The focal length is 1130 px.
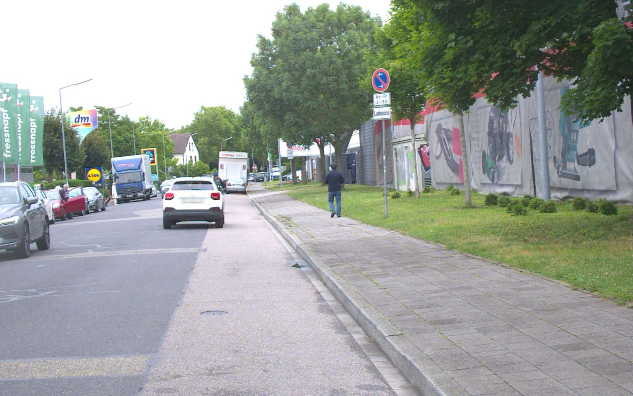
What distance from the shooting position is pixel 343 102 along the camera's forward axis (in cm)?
5889

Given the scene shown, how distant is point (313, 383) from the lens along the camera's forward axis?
832 centimetres

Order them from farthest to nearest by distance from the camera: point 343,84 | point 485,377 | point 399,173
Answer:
point 399,173 → point 343,84 → point 485,377

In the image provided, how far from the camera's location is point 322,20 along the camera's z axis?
60.5 metres

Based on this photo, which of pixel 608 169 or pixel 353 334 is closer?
pixel 353 334

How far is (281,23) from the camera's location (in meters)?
64.0

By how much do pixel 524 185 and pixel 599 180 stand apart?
813 centimetres

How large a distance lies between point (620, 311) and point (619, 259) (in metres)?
3.87

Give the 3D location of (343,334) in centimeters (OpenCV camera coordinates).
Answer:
(28, 135, 1093)

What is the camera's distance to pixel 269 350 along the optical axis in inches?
388

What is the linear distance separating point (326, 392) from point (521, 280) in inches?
219

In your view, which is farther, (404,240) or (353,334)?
(404,240)

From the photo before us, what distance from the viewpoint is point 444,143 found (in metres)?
47.7

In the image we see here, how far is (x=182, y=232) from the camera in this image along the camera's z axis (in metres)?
30.5

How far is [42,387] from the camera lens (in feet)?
26.8

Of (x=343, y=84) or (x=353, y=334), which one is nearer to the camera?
(x=353, y=334)

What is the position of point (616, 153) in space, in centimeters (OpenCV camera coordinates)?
(685, -90, 2565)

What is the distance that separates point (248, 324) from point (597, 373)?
16.0 ft

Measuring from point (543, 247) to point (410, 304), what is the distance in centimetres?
493

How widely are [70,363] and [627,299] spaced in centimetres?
495

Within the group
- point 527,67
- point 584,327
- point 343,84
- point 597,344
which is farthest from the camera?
point 343,84

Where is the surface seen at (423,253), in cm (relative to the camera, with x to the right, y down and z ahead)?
(172, 94, 1784)

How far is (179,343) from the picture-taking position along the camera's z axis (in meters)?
10.2
